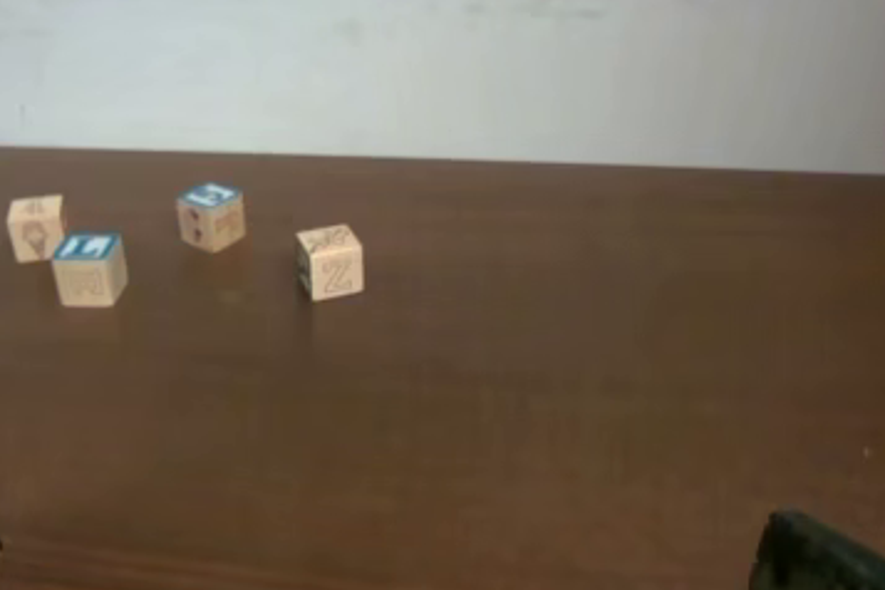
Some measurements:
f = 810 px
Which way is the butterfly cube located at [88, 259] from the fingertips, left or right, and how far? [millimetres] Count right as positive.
-152
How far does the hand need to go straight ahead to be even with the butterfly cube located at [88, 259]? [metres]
0.321
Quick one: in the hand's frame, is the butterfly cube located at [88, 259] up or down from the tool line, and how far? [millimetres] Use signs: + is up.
-112
